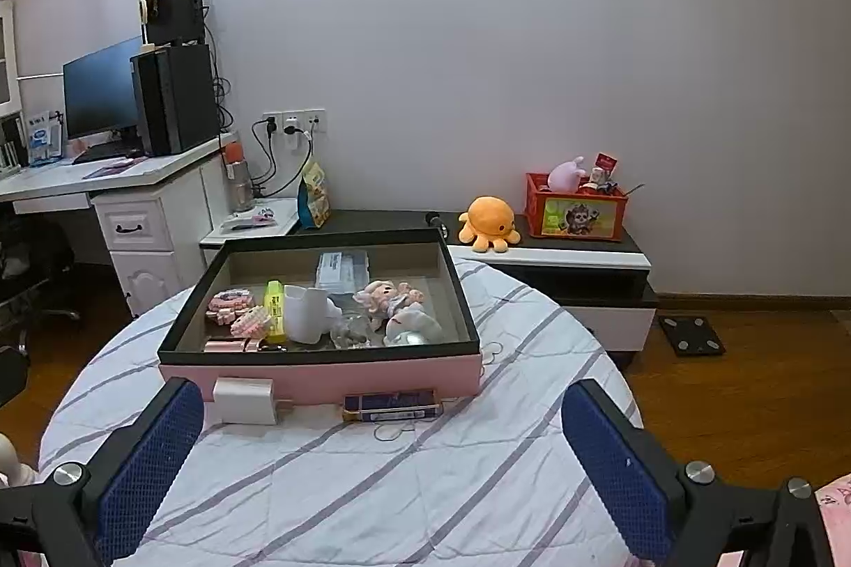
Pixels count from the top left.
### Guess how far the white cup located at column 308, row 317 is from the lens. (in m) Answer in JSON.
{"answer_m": 0.404}

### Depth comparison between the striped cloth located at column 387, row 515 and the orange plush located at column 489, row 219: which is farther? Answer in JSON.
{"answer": "orange plush"}

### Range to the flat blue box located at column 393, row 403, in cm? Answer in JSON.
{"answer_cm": 33.9}

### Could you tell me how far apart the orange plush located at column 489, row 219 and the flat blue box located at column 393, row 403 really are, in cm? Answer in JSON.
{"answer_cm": 100.4}

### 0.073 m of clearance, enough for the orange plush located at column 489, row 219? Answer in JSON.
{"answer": false}

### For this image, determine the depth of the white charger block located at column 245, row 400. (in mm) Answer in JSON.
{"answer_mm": 325}

